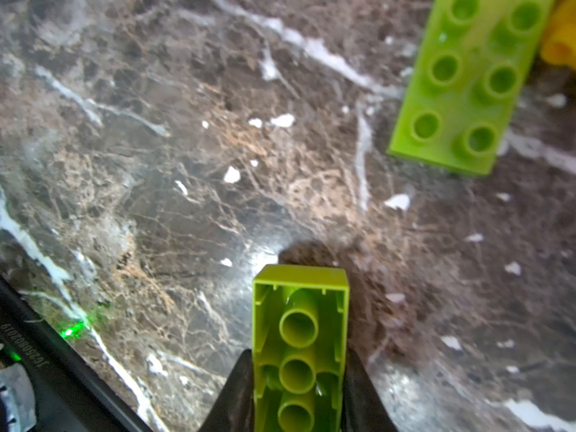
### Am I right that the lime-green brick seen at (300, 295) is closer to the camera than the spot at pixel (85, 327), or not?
Yep

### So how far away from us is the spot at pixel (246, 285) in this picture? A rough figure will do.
Its depth is about 11 centimetres.

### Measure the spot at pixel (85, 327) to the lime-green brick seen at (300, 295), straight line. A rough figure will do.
Best guess: 13 centimetres.

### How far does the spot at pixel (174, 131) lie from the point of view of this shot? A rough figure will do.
Roughly 11 centimetres from the viewpoint.

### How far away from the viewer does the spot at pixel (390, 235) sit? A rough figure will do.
The spot at pixel (390, 235) sits about 9 centimetres away.

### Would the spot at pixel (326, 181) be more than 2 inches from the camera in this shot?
Yep

